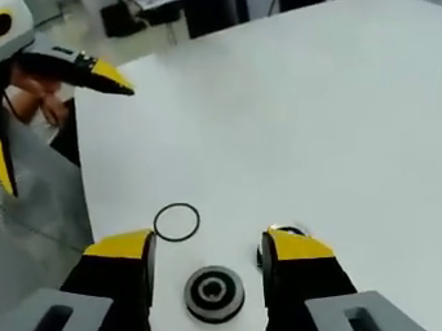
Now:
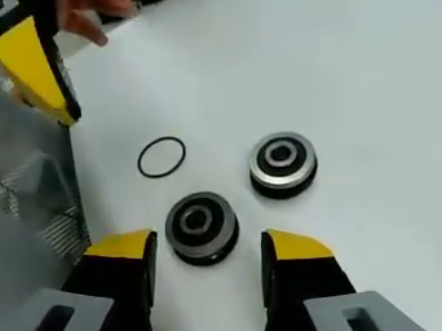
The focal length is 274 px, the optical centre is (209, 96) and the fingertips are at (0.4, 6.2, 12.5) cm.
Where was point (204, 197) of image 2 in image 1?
[219, 270]
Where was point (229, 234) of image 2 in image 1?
[239, 301]
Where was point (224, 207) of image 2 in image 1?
[235, 280]
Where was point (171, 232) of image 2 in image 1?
[189, 295]
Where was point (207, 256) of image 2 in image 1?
[220, 318]
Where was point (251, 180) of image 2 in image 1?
[257, 257]
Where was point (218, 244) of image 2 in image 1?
[230, 309]
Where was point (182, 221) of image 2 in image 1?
[200, 289]
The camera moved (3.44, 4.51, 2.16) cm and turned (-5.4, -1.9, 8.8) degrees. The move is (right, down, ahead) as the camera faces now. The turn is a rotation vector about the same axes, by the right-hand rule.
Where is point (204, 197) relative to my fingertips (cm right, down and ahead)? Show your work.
Match in image 1: (219, 270)
Lens distortion: too large to triangulate
Depth ≈ 15.7 cm
Right of the camera ≈ -0.3 cm
Down from the camera ≈ 6.0 cm
From the fingertips = (right, down, depth) - fingertips = (-0.3, 6.0, 15.7) - (0.4, 6.2, 12.5) = (-0.7, -0.2, 3.2) cm
Is that point where the fingertips would close? no
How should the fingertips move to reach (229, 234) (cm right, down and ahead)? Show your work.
Match in image 1: (239, 301)
Lens distortion: too large to triangulate
Depth ≈ 13.4 cm
Right of the camera ≈ 1.1 cm
Down from the camera ≈ 7.4 cm
From the fingertips = (right, down, depth) - fingertips = (1.1, 7.4, 13.4) - (0.4, 6.2, 12.5) = (0.7, 1.2, 0.9) cm
Is that point where the fingertips would close? maybe
